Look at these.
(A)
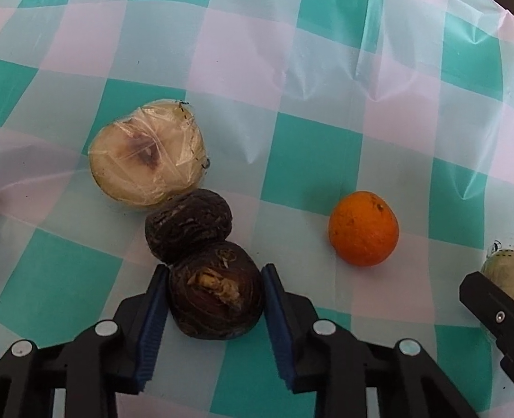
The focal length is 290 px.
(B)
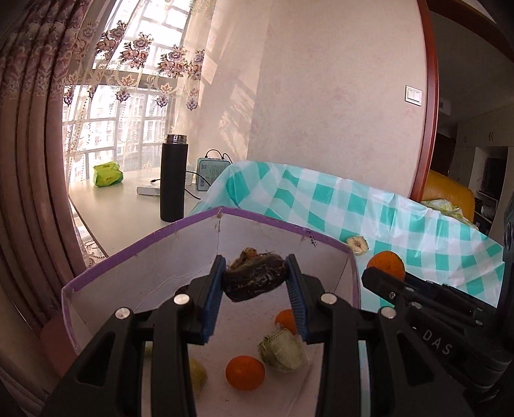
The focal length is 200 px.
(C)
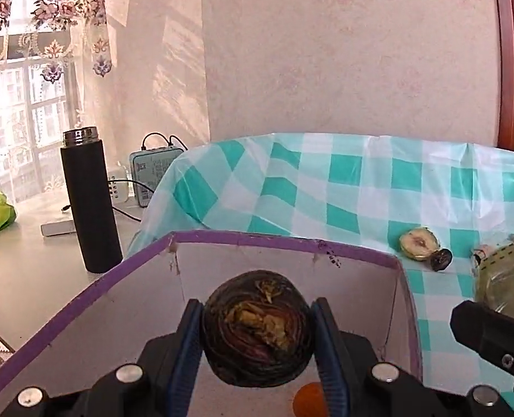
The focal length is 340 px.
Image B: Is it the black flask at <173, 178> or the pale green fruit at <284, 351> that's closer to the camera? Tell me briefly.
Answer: Looks like the pale green fruit.
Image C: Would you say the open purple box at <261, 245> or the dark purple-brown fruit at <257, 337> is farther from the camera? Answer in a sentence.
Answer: The open purple box sits farther back.
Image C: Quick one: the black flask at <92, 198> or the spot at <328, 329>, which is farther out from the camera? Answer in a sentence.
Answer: The black flask at <92, 198> is farther.
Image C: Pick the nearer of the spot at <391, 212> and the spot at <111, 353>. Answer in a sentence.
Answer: The spot at <111, 353> is closer to the camera.
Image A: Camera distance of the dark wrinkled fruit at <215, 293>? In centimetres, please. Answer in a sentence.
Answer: The dark wrinkled fruit at <215, 293> sits about 10cm away.
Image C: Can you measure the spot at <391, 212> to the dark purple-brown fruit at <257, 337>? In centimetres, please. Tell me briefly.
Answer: Around 52cm.
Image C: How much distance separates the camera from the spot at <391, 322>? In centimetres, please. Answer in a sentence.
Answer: It's about 31cm away.
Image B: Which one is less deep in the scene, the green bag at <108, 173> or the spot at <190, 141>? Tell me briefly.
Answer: Going with the green bag at <108, 173>.
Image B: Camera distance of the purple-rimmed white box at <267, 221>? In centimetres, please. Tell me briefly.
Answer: Approximately 36cm.
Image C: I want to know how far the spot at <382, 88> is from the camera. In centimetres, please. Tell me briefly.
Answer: About 90cm.
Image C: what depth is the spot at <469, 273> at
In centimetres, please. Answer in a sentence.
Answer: That's 45cm.
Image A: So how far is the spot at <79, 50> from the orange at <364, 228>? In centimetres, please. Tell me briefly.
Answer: approx 21cm
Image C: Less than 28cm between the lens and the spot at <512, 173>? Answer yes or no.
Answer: No
